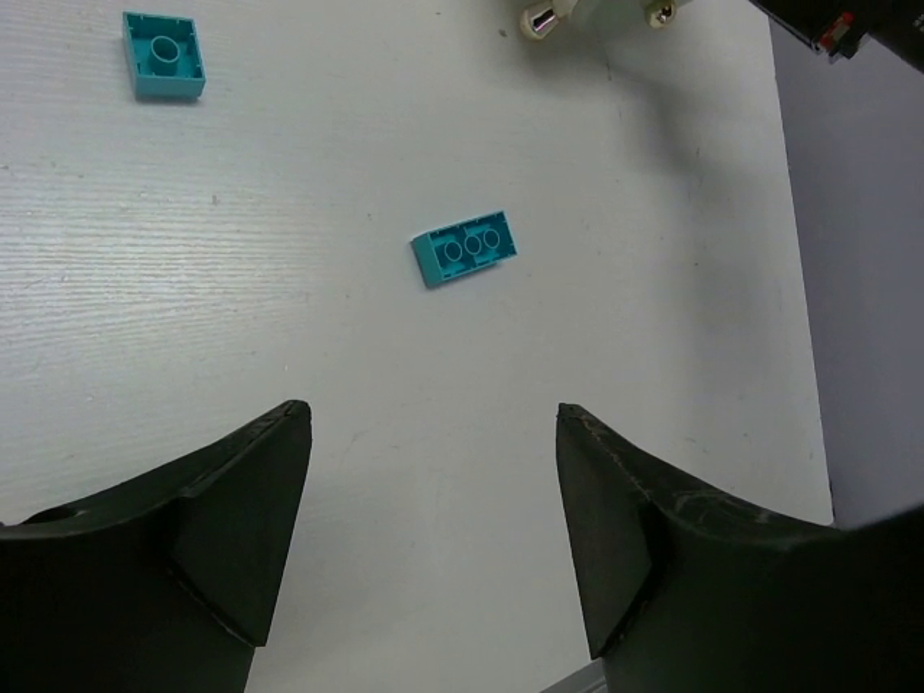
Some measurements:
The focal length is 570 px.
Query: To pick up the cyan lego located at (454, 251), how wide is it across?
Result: 0.031 m
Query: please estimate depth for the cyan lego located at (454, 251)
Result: 0.365 m
